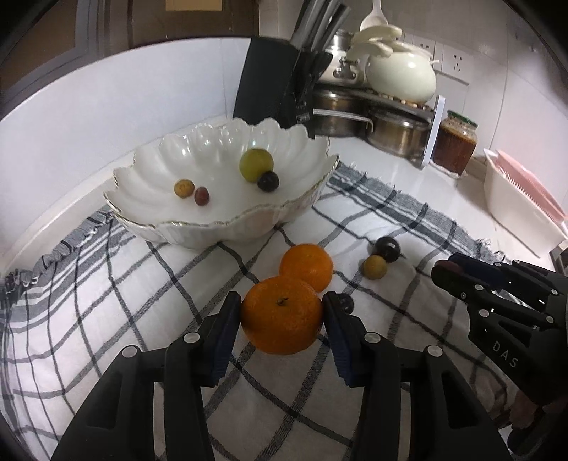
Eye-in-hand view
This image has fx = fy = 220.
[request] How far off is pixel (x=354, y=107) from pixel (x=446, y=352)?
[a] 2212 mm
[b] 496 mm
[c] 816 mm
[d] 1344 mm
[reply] b
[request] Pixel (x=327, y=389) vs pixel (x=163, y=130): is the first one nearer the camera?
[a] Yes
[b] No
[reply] a
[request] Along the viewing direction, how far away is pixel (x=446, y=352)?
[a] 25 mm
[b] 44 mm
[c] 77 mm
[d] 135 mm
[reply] d
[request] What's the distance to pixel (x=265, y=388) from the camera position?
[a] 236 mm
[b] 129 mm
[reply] b
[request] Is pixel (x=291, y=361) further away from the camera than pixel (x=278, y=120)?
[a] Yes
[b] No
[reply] b
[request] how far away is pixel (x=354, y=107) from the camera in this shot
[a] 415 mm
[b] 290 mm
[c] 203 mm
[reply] a
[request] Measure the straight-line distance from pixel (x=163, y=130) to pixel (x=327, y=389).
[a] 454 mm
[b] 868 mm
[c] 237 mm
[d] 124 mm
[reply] a
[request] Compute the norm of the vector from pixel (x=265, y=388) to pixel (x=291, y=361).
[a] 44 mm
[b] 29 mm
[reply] b
